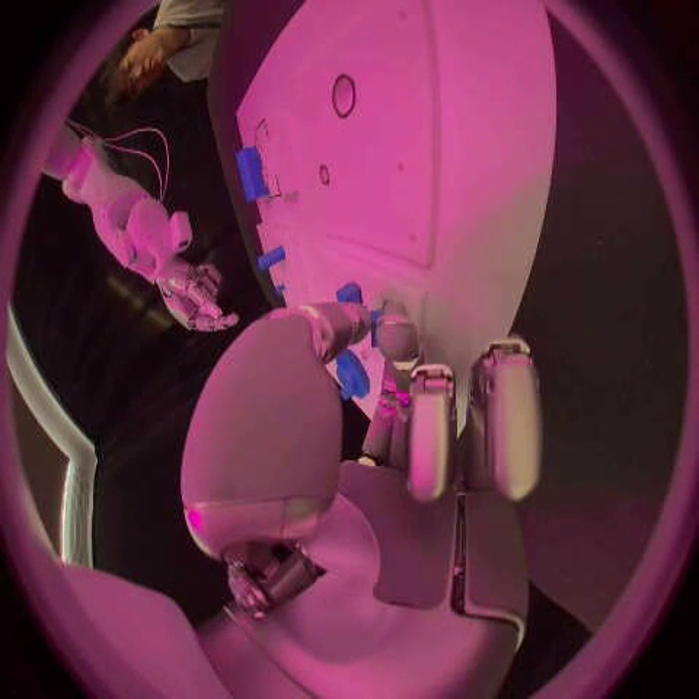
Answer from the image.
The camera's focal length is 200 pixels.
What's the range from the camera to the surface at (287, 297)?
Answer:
34.4 cm.
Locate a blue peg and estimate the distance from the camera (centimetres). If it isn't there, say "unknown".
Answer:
(350, 291), 16.1 cm
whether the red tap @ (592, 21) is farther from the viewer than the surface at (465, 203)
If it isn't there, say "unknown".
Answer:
unknown
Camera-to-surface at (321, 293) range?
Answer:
23.4 cm.
